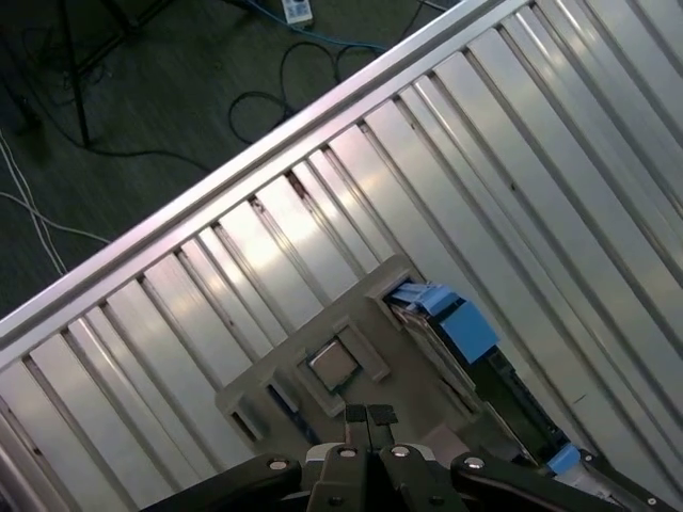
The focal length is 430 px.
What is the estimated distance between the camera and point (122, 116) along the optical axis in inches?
47.41

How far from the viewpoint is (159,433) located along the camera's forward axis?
36.7 cm

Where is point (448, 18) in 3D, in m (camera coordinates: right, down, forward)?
(0.101, -0.224, 0.387)

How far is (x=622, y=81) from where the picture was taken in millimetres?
395

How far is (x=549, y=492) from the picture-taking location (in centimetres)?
9.7

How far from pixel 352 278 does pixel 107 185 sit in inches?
42.73

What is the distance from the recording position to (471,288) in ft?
1.25

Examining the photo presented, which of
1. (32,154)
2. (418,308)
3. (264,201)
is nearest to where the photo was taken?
(418,308)

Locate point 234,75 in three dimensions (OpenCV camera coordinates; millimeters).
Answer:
(-304, -538, 1221)

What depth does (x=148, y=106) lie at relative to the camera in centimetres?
120.8

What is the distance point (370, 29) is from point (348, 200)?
1075mm

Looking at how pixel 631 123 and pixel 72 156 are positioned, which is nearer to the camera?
pixel 631 123

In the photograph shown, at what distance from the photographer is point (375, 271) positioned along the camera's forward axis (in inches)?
14.63

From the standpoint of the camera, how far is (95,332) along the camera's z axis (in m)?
0.37

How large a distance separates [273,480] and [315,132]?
33.1cm

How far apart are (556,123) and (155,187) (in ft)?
3.58

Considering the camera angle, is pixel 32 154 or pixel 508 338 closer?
pixel 508 338

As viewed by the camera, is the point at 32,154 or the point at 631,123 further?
the point at 32,154

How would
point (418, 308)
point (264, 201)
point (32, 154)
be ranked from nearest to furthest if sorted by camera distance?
point (418, 308) < point (264, 201) < point (32, 154)

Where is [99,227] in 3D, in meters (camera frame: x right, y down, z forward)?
(-0.679, -0.094, 1.193)

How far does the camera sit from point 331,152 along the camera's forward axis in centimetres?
38.8

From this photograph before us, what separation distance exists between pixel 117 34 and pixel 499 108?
1.22m

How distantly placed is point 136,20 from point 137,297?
115.7 centimetres
